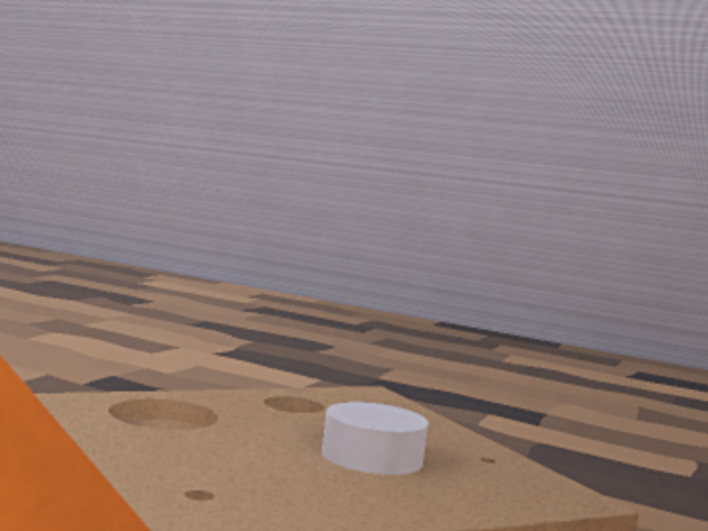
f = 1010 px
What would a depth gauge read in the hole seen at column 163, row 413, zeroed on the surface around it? 1.1 cm.
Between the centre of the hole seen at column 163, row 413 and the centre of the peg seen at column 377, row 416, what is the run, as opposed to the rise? 10.3 cm.
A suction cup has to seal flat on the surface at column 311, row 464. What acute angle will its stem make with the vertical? 0°.
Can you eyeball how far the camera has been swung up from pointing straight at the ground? 83°.
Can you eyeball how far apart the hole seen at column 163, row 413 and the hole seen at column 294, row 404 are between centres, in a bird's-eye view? 7.5 cm.
